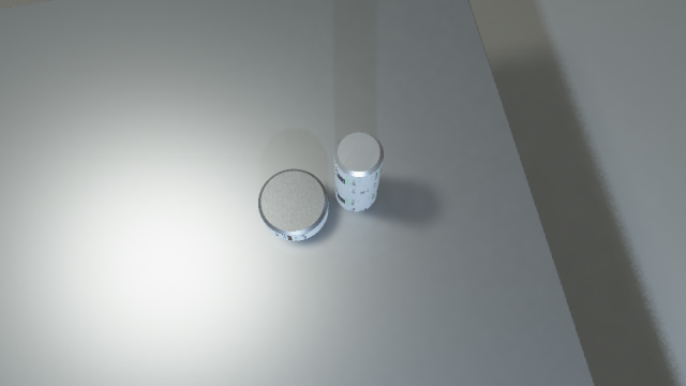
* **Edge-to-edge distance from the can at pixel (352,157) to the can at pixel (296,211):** 1.1 centimetres
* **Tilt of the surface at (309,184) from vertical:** 90 degrees
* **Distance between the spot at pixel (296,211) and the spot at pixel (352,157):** 12.2 centimetres
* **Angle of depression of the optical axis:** 71 degrees
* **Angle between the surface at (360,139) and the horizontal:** 0 degrees
